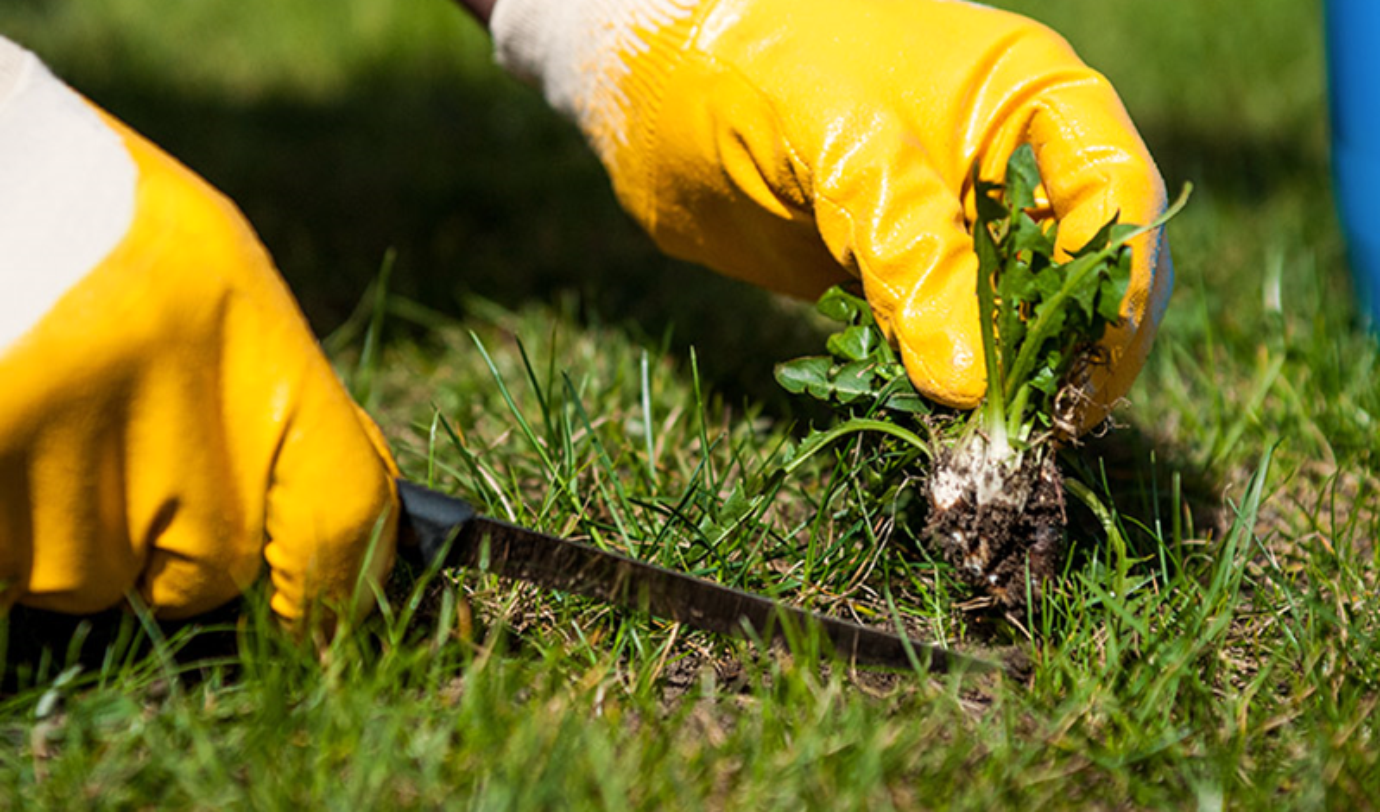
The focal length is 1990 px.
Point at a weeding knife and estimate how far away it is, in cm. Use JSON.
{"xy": [646, 584], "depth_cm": 47.5}
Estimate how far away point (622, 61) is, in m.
0.557
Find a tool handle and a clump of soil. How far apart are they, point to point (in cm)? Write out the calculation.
Tool handle: pixel (429, 522), depth ≈ 46.5 cm
Clump of soil: pixel (999, 520), depth ≈ 46.5 cm
Gap in the image plane ≈ 13.3 cm
Depth gap = 46.5 − 46.5 = 0.0 cm
Total distance = √(gap in the image plane² + depth gap²) = √(13.3² + 0.0²) = 13.3 cm
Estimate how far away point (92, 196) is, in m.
0.432
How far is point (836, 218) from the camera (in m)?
0.495
